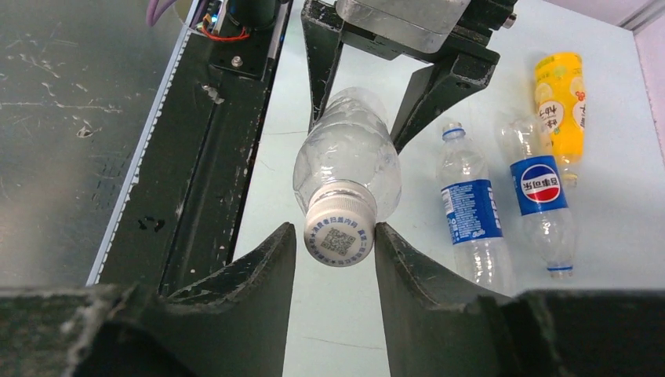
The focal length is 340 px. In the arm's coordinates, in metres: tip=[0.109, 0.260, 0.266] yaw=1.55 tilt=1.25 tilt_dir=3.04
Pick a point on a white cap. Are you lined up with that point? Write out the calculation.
White cap: at (340, 219)
Going straight down, the gripper lands at: (333, 229)
Gap right in the image ≈ -0.002 m
Gap up in the image ≈ 0.000 m
Image right, in the arm's axes = (cos(yaw), sin(yaw)) = (cos(1.55), sin(1.55)) = (0.021, 1.000)
Image up, in the arm's axes = (-sin(yaw), cos(yaw)) = (-1.000, 0.021)
Move = gap right * image right + gap up * image up = -0.002 * (0.021, 1.000) + 0.000 * (-1.000, 0.021) = (0.000, -0.002) m
Goal = tip + move = (0.109, 0.260) + (0.000, -0.002) = (0.109, 0.258) m
Distance to move = sqrt(0.000^2 + (-0.002)^2) = 0.002 m
Lined up (within 0.02 m)? 0.002 < 0.02, so yes
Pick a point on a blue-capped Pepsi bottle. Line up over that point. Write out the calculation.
Blue-capped Pepsi bottle: at (548, 227)
Going straight down, the gripper lands at: (333, 229)
Gap right in the image ≈ 0.352 m
Gap up in the image ≈ 0.072 m
Image right, in the arm's axes = (cos(yaw), sin(yaw)) = (cos(1.55), sin(1.55)) = (0.021, 1.000)
Image up, in the arm's axes = (-sin(yaw), cos(yaw)) = (-1.000, 0.021)
Move = gap right * image right + gap up * image up = 0.352 * (0.021, 1.000) + 0.072 * (-1.000, 0.021) = (-0.065, 0.354) m
Goal = tip + move = (0.109, 0.260) + (-0.065, 0.354) = (0.044, 0.614) m
Distance to move = sqrt((-0.065)^2 + 0.354^2) = 0.360 m
Lined up before moving (within 0.02 m)? 0.360 >= 0.02, so no
